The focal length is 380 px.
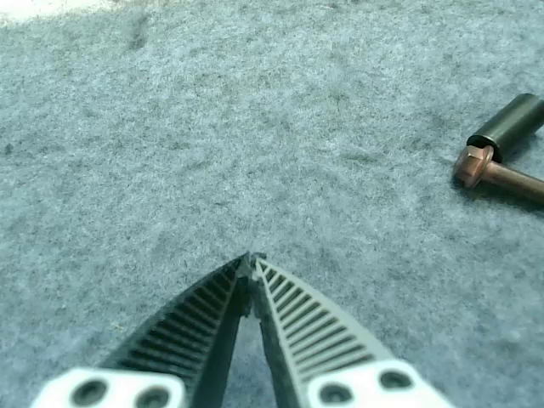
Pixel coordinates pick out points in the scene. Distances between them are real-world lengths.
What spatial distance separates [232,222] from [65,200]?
0.284 feet

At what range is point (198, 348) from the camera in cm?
8.7

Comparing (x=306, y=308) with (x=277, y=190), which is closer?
(x=306, y=308)

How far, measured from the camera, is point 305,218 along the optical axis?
0.18 m

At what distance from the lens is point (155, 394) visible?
7.1 cm

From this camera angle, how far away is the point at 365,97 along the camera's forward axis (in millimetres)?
201

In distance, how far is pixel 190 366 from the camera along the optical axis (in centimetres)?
8.2

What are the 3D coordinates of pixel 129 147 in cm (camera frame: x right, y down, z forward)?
(-7.5, -2.9, 20.2)

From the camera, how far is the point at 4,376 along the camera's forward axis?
0.531 ft

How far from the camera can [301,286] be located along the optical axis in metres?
0.11

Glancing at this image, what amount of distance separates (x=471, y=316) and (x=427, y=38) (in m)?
0.15

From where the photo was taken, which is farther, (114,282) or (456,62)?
(456,62)

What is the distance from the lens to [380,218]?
17.5 centimetres

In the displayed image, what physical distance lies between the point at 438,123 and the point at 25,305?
0.698 feet

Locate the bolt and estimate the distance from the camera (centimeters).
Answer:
(501, 174), 16.7 centimeters

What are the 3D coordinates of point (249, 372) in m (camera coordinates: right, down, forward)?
(-0.009, 0.068, 0.154)

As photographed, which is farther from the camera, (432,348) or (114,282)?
(114,282)

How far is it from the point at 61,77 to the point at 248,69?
111mm
